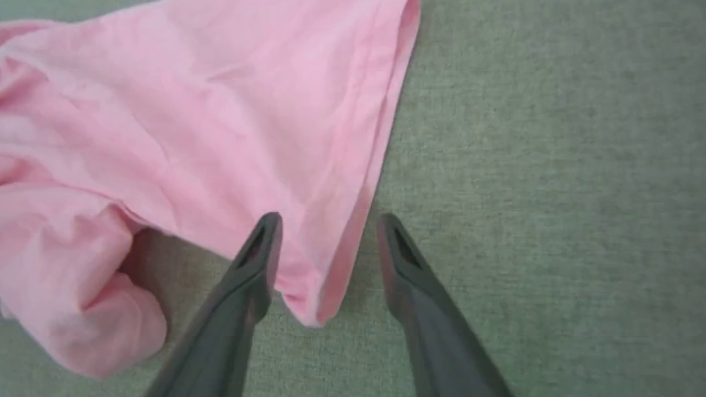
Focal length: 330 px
Prompt: Work out which of the point at (451, 103) and the point at (588, 381) is closer to the camera.
Response: the point at (588, 381)

Prompt: Which is farther away in this picture, the point at (39, 374) or the point at (565, 313)?
Response: the point at (39, 374)

Prompt: camera to the point at (152, 83) distance pls
Report lengths in cm.
Response: 16.3 centimetres

Prompt: how far away is the point at (622, 46) from the camera in this shot
Report lengths in cm.
Response: 13.9 centimetres

Prompt: camera to the point at (159, 222) distance pls
Report lengths in cm.
Response: 13.6 centimetres

